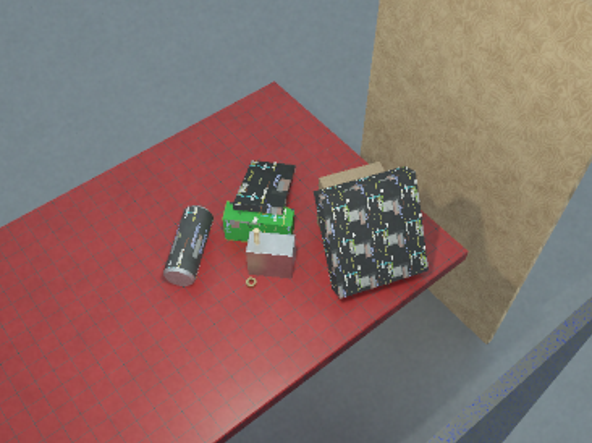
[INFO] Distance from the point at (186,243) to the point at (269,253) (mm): 139
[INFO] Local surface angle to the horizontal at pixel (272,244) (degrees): 1
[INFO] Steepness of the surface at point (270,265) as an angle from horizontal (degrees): 90
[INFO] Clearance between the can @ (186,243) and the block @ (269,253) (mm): 76
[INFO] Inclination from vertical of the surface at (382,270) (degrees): 35
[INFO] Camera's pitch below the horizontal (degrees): 54
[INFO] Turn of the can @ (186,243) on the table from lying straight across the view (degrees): 80
